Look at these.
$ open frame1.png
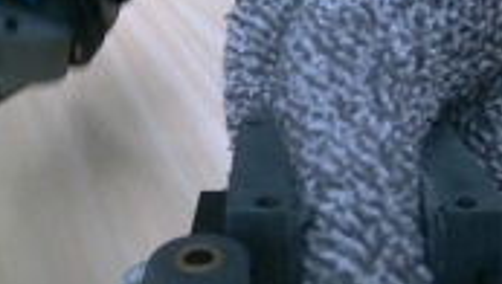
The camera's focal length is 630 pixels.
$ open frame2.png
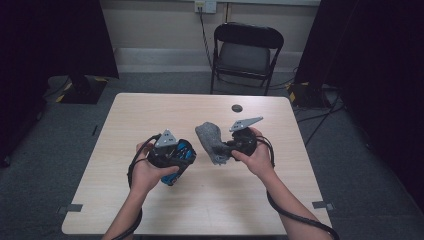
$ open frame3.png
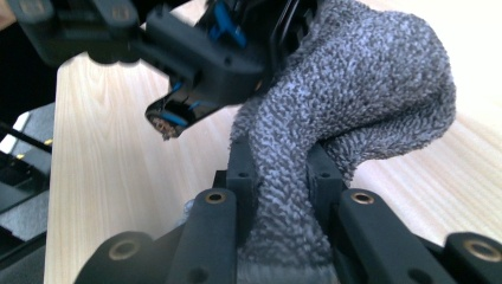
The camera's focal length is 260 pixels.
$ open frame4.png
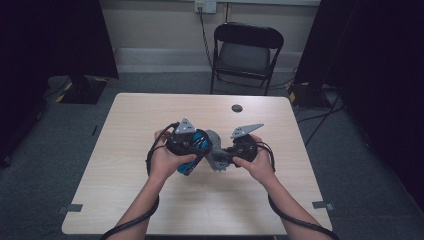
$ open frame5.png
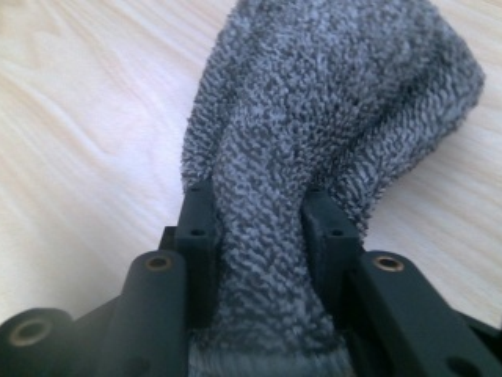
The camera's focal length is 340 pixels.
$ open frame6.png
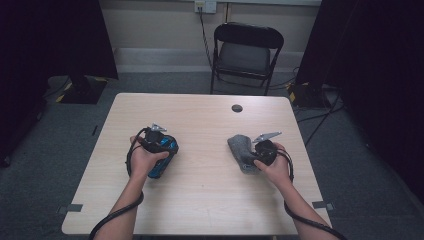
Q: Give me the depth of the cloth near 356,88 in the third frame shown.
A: 8.4 cm
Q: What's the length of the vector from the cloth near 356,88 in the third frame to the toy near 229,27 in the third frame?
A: 4.6 cm
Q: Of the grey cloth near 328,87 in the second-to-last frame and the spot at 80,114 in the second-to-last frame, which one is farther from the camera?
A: the spot at 80,114 in the second-to-last frame
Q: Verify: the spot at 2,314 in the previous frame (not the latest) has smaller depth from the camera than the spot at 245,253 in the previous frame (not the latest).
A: nope
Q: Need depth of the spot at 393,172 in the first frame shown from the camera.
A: 8.1 cm
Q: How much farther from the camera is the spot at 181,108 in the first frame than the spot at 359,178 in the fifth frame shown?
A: 18.6 cm
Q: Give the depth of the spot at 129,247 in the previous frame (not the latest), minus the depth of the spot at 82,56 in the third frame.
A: -31.3 cm
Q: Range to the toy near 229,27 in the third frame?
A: 8.4 cm
